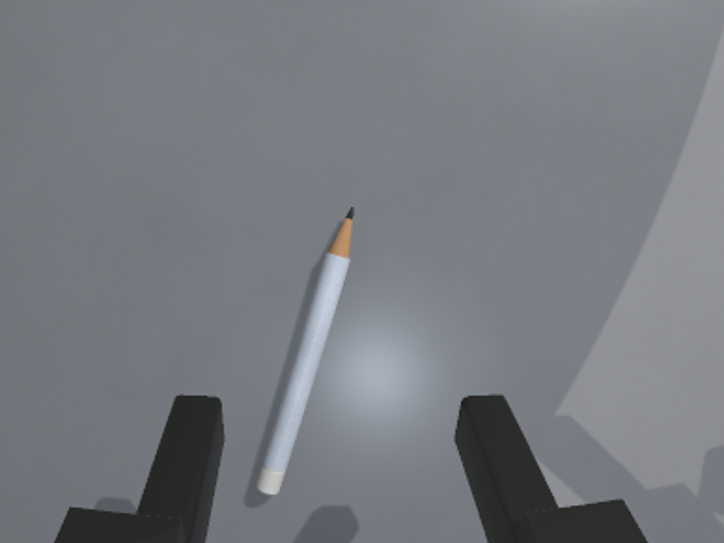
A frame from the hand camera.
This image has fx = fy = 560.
> depth of the spot at pixel (437,15)
Answer in a sentence.
In this image, the depth of the spot at pixel (437,15) is roughly 183 mm.
> please estimate depth for the spot at pixel (8,262)
Answer in a sentence.
The spot at pixel (8,262) has a depth from the camera of 176 mm.
> i need the depth for the pen near (306,361)
Answer in a sentence.
The scene depth at the pen near (306,361) is 179 mm.
